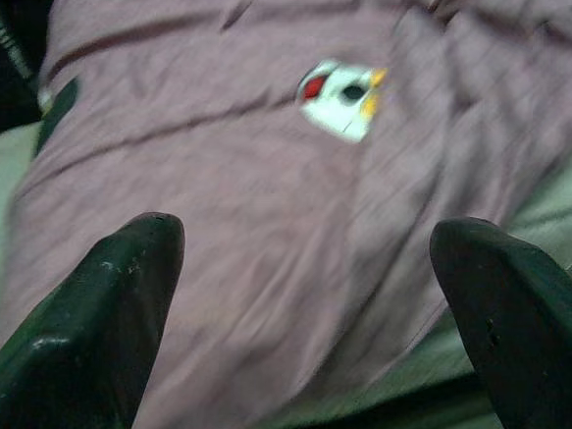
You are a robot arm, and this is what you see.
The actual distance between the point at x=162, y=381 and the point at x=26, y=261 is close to 12.3 cm.
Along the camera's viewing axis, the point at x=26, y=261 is 22.5 cm out.
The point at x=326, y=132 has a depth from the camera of 26.2 cm.
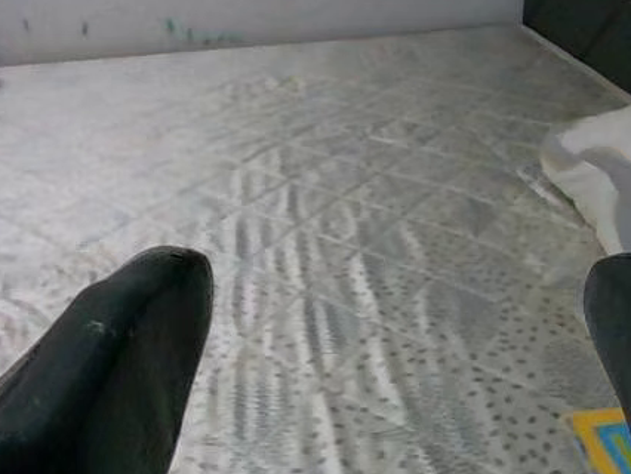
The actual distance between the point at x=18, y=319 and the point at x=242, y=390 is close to 28.6 cm.
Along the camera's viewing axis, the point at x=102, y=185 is 91.9 cm out.
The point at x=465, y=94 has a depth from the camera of 112.9 cm.
